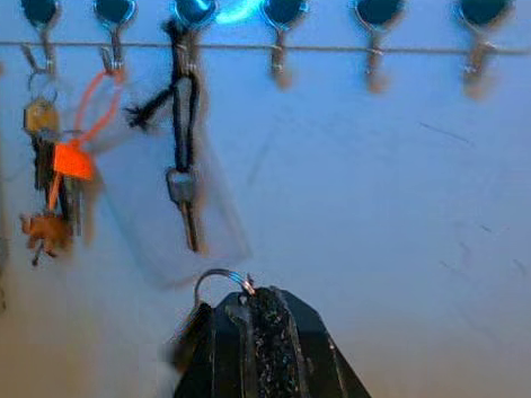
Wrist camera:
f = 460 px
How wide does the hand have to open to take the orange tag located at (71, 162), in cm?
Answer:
1.9cm
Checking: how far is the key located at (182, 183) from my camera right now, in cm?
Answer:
23.5cm
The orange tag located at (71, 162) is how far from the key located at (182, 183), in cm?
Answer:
5.6cm
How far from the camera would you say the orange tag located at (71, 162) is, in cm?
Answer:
22.6cm
